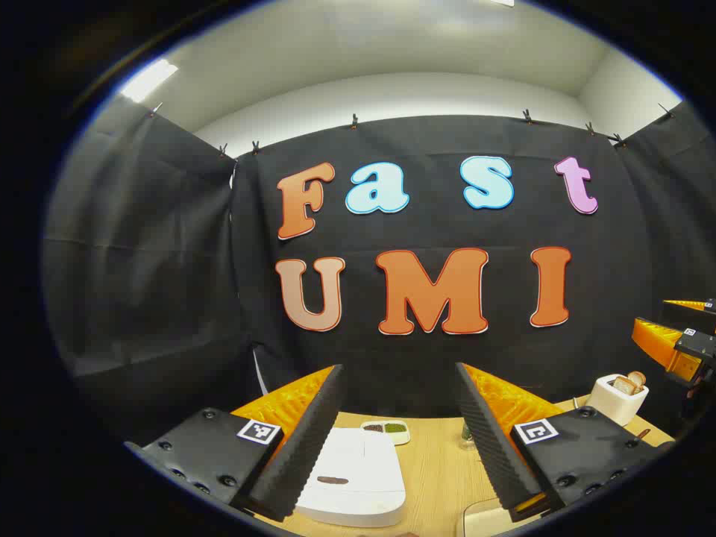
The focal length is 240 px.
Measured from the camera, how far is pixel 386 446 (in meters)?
0.383

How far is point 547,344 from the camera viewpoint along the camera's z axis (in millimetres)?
539

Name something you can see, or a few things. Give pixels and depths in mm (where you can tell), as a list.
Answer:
- small two-part dish (390, 427): 638 mm
- wooden table (440, 477)
- white toaster (617, 397)
- white rice cooker (354, 477)

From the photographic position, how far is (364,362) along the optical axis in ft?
2.629

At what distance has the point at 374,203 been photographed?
31.56 inches

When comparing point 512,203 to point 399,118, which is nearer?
point 512,203

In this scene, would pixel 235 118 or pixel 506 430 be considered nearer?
pixel 506 430

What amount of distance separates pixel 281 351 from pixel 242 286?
37.9 cm

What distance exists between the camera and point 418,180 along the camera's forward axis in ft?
2.439

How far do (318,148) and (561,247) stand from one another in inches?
41.19

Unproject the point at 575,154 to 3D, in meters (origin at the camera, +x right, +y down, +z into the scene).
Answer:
(0.786, -0.510, 0.503)

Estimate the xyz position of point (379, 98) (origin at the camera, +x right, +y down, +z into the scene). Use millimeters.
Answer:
(60, -942, 882)

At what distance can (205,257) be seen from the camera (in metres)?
0.852

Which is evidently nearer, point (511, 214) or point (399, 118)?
point (511, 214)

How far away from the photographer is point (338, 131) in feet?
2.934

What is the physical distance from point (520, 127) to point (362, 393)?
1334mm

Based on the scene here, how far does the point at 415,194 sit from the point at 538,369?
798mm

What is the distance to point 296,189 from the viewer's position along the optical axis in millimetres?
935
